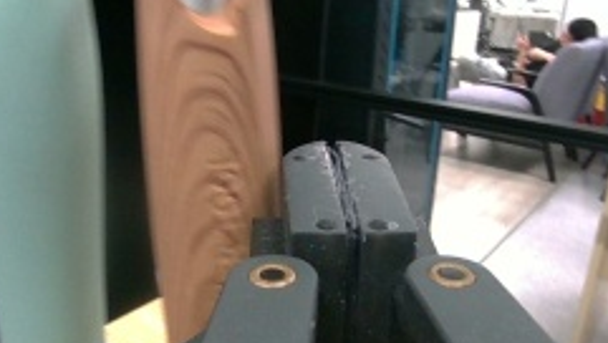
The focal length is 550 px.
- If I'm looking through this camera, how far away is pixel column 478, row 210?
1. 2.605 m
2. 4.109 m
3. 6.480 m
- 1
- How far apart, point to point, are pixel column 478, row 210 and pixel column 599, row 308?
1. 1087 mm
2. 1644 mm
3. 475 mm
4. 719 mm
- 1
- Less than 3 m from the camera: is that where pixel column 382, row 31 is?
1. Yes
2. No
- 1
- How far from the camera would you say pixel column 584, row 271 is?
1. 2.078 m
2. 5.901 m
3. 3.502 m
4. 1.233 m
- 1
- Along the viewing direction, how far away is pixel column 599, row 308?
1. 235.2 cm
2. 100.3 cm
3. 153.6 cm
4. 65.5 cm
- 3
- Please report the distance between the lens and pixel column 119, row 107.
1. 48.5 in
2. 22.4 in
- 1
